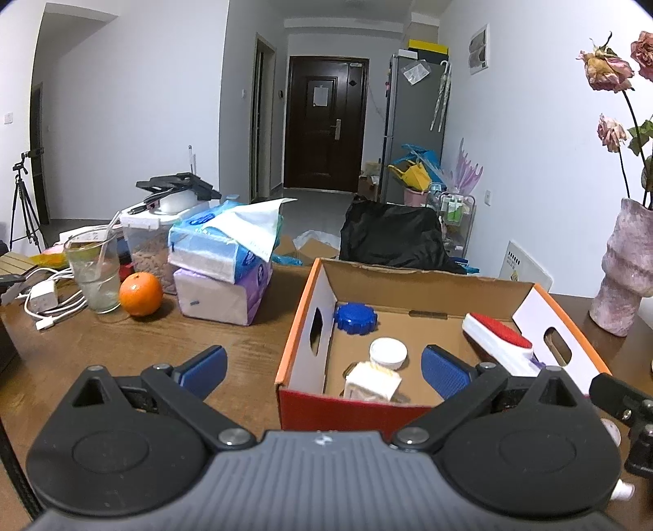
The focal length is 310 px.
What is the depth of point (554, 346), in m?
0.302
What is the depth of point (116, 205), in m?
2.568
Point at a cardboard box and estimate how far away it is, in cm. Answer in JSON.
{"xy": [423, 309], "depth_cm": 40.9}
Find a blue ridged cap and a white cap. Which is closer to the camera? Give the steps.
Blue ridged cap: at (354, 317), depth ≈ 36.6 cm
White cap: at (388, 353), depth ≈ 31.4 cm
Depths: 31.4 < 36.6
Answer: white cap
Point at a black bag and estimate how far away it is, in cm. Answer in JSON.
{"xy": [379, 235], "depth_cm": 143.4}
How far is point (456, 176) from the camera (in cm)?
214.1
